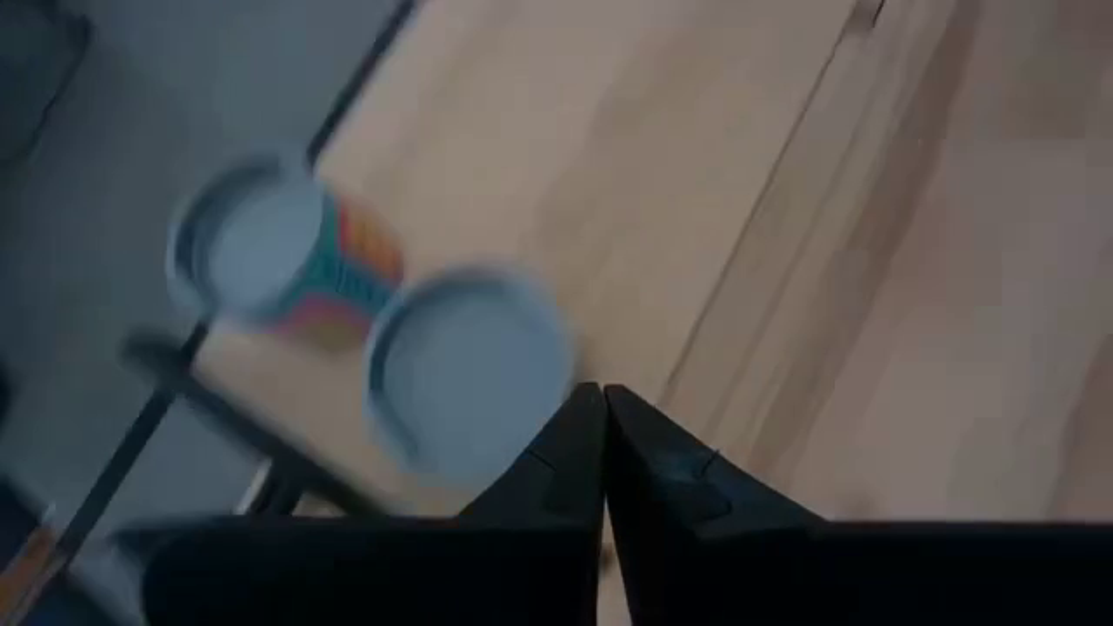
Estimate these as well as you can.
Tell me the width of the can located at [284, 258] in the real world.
5.8 centimeters

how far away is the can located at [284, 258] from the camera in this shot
19.1 centimeters

